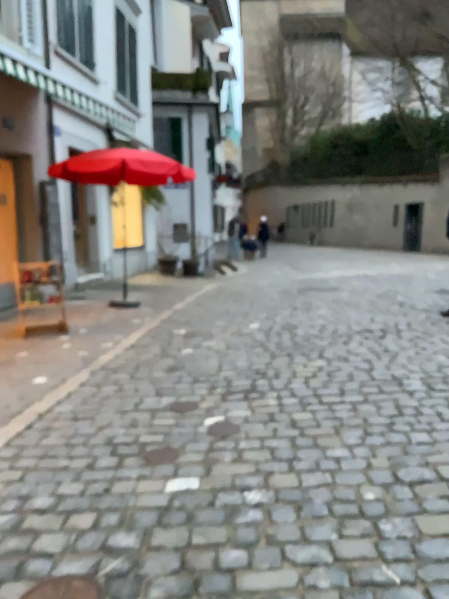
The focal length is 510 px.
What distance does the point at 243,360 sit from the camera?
4414mm

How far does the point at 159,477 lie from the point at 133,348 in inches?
96.0

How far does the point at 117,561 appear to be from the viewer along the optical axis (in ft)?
6.21

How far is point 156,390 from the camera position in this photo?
12.3ft

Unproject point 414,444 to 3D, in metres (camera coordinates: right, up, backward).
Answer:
(1.01, -0.80, -2.68)

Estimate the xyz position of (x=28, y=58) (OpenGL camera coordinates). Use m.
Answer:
(-1.80, 2.15, -4.65)

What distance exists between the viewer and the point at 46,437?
3.00 meters

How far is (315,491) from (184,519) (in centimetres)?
60

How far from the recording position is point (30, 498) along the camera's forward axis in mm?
2354

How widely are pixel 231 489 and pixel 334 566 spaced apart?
663 mm

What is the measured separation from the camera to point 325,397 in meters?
3.44

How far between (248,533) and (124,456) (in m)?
0.97

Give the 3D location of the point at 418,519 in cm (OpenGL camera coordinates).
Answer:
(78, -91, -203)

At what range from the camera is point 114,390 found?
12.3 feet

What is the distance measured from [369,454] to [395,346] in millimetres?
2143

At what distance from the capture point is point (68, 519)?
7.13ft

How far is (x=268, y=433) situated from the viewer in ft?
9.69
